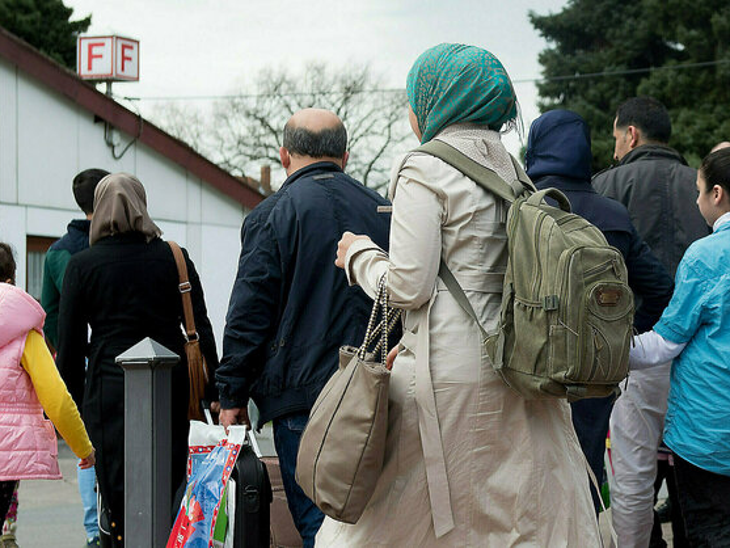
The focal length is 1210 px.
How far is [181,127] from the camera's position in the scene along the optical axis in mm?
44166

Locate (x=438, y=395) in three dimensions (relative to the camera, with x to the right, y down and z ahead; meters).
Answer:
(0.20, 0.32, 3.23)

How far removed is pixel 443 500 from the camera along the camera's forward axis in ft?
10.6

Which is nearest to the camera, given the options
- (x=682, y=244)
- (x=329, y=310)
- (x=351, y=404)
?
(x=351, y=404)

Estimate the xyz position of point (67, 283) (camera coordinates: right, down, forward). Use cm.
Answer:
(-134, 4, 550)

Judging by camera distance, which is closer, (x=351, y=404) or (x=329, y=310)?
(x=351, y=404)

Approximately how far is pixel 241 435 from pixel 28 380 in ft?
3.88

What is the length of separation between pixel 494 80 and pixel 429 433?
40.0 inches

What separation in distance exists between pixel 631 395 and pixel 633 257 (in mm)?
701

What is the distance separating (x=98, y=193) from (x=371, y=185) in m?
36.0

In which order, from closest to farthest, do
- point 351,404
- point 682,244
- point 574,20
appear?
point 351,404
point 682,244
point 574,20

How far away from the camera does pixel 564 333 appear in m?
3.02

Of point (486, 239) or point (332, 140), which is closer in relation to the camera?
point (486, 239)

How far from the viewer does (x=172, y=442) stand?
5.47 metres

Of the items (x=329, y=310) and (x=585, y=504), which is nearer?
(x=585, y=504)

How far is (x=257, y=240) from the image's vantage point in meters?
4.53

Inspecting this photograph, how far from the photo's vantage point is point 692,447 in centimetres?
441

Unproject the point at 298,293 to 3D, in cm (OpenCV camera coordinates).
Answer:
(-24, 7, 442)

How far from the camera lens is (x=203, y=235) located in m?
18.8

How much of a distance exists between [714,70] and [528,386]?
1586 inches

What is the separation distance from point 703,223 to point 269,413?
2393 millimetres

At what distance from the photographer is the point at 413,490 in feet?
10.7

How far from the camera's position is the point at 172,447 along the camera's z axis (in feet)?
17.9
